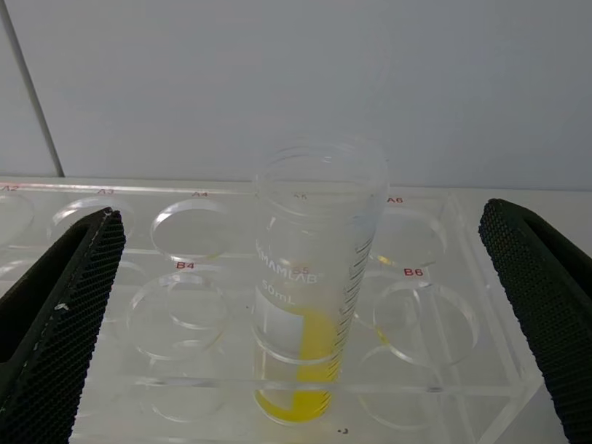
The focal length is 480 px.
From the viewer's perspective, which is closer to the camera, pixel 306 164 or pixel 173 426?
pixel 173 426

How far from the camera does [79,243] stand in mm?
101

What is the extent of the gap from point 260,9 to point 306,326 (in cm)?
17.3

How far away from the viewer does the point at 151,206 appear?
0.813 feet

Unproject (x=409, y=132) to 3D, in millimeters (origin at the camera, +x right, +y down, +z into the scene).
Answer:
(66, -52, 284)

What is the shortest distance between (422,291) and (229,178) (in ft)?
0.453

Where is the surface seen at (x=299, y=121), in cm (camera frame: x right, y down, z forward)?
(0.2, -5.8, 27.7)

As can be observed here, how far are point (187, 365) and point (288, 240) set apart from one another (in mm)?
103

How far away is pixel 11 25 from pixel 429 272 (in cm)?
24.7

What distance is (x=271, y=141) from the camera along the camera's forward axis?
0.285 m

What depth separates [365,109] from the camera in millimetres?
273

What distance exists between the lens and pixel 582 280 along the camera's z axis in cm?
9.5

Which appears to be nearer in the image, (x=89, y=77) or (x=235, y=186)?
(x=89, y=77)

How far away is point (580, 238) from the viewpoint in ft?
0.923

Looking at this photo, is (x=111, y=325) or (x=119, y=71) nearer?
(x=111, y=325)

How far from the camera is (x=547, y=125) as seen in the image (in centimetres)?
28.4

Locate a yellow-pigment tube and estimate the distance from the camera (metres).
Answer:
(306,290), 0.114 metres

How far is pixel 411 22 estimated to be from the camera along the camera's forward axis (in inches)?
9.50
